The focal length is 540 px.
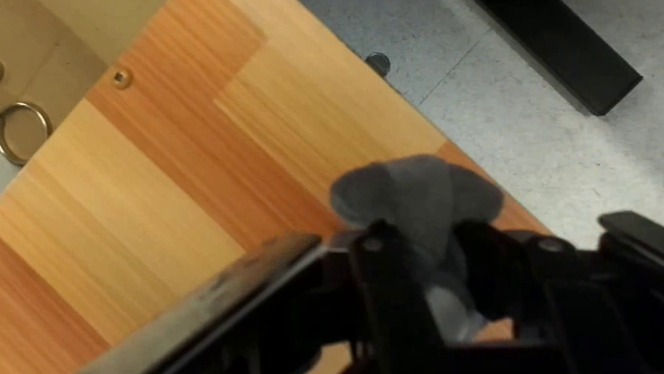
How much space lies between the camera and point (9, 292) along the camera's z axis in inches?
7.82

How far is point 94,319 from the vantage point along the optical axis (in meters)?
0.197

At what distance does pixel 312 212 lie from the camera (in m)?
0.189

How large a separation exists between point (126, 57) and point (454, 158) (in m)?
0.120

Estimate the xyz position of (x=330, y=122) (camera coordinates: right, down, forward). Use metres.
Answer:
(-0.001, -0.022, 0.186)

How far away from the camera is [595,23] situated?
762mm

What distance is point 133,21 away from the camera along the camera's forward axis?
27.6cm

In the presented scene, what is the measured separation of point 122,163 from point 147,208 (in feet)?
0.060

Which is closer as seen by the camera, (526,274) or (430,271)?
(526,274)

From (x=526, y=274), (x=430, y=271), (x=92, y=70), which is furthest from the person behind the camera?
(x=92, y=70)

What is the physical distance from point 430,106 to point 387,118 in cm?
61.9

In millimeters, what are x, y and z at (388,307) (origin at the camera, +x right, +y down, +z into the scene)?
(10, 21, 97)

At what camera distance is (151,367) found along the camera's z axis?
0.087 metres

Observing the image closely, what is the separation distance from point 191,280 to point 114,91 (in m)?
0.073

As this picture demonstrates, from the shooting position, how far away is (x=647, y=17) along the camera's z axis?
2.484 feet

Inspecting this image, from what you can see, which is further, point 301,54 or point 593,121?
point 593,121

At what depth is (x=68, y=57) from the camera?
285 mm

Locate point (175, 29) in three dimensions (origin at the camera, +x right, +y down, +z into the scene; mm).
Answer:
(-55, -55, 186)

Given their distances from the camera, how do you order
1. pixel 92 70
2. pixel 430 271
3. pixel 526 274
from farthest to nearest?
pixel 92 70
pixel 430 271
pixel 526 274

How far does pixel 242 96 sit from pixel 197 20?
3.1 cm

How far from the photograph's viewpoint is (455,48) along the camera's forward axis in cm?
77.4

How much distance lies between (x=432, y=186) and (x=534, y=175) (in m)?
0.681

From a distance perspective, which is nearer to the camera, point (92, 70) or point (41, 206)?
point (41, 206)
